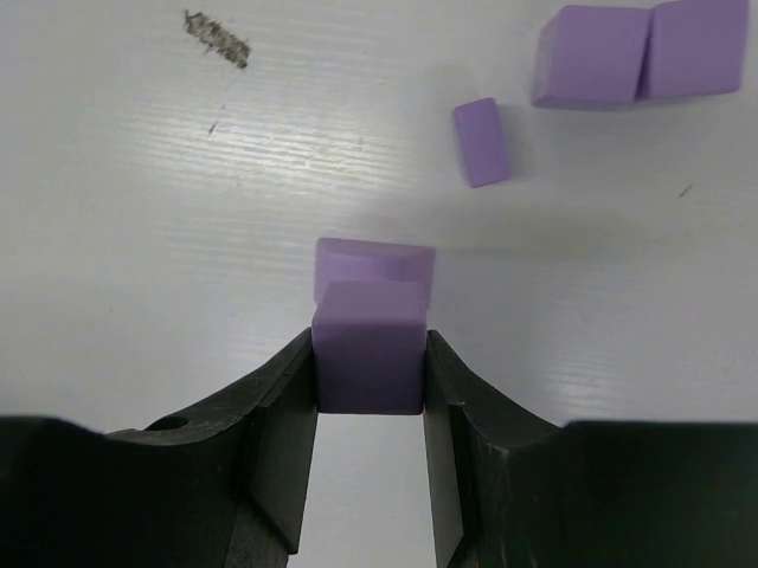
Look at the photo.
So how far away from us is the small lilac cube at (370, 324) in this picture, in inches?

4.7

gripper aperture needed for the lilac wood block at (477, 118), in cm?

1.6

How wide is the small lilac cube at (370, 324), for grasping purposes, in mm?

29

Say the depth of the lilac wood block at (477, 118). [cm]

16.5

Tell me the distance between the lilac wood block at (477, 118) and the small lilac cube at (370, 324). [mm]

90

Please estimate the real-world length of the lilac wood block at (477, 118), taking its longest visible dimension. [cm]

2.9

